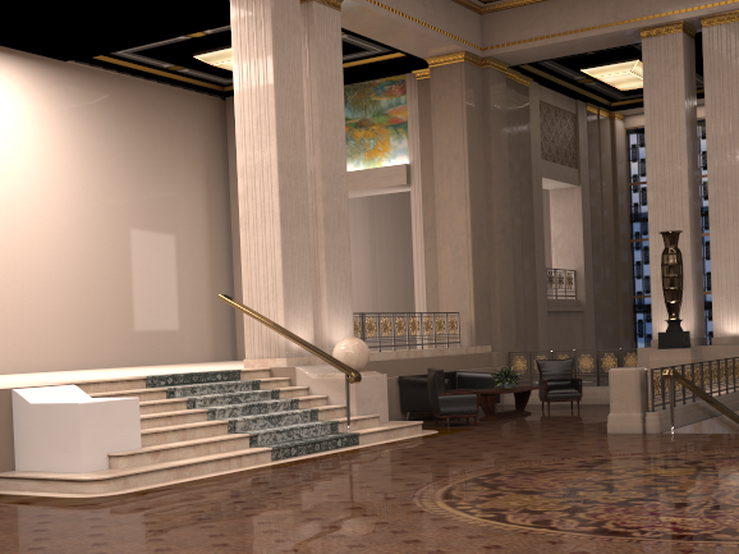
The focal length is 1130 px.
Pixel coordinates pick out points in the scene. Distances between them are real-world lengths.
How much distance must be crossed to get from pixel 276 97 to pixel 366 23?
3.48 m

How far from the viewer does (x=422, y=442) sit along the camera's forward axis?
1387 cm

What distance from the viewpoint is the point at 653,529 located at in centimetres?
726

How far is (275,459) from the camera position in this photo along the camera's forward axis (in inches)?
487

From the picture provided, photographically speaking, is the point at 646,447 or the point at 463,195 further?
the point at 463,195

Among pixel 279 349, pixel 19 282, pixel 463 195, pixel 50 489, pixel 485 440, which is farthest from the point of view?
pixel 463 195

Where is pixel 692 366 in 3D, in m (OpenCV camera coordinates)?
(4.42, 1.23, 15.43)

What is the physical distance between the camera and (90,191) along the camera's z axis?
2017cm

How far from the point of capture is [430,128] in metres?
21.6

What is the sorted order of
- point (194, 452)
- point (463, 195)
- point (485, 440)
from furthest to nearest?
point (463, 195) → point (485, 440) → point (194, 452)

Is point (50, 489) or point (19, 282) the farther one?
point (19, 282)

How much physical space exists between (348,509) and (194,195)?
1483 cm

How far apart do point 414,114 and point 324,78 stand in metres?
5.48

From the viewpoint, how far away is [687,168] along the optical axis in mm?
18976

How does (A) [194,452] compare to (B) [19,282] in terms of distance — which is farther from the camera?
(B) [19,282]

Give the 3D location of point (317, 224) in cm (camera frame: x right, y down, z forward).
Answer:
(-75, -75, 1634)

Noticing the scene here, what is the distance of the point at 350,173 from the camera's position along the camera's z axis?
2239 centimetres

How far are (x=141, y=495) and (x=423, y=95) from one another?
1332 cm

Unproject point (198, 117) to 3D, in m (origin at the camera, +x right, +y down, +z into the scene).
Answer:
(-3.43, -3.19, 22.87)

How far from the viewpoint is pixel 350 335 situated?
16.7 metres

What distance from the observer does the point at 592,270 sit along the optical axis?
25.3 meters

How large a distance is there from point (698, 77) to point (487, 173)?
6149 millimetres

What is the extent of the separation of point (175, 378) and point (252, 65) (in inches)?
182
